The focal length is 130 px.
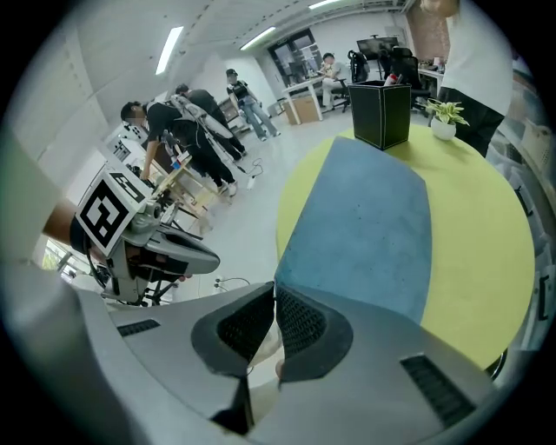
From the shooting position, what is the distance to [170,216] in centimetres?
122.0

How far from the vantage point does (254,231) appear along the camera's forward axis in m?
1.241

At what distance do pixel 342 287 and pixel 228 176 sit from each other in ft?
6.373

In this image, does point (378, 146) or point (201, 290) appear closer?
point (378, 146)

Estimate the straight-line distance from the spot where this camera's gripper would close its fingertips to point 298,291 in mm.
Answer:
30

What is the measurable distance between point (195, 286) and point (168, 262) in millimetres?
1463

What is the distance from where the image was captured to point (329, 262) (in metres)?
0.117

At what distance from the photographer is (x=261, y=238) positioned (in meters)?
1.157

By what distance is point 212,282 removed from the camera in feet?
3.680

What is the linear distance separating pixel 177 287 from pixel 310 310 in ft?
6.390

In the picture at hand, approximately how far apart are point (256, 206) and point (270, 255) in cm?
61.1

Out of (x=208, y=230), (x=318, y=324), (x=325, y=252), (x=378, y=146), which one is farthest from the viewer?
(x=208, y=230)

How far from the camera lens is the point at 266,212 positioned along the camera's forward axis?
1.316 metres

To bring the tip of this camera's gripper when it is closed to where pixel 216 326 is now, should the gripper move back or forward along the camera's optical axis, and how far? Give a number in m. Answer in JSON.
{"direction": "back", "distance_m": 0.061}

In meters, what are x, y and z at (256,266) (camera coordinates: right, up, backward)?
(-0.176, -0.381, -1.031)

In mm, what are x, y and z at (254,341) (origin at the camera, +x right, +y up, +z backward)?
(-16, -86, -73)

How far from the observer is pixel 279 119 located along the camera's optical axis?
3.272 metres

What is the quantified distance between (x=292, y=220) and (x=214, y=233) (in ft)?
5.033

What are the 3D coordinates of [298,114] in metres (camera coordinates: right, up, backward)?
(0.403, 2.107, -2.196)

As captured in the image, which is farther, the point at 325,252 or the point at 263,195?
the point at 263,195

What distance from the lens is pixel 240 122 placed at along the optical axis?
3.691 meters

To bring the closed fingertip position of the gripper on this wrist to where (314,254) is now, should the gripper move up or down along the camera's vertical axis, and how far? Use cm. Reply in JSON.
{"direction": "up", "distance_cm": 2.1}

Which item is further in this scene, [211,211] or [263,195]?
[211,211]

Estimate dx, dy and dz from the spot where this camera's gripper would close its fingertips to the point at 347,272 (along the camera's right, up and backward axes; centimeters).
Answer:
(7.3, 0.3, -0.6)

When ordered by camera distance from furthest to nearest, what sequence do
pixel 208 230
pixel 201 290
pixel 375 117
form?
1. pixel 208 230
2. pixel 201 290
3. pixel 375 117

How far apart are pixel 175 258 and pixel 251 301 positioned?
120 millimetres

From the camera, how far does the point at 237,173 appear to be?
84.58 inches
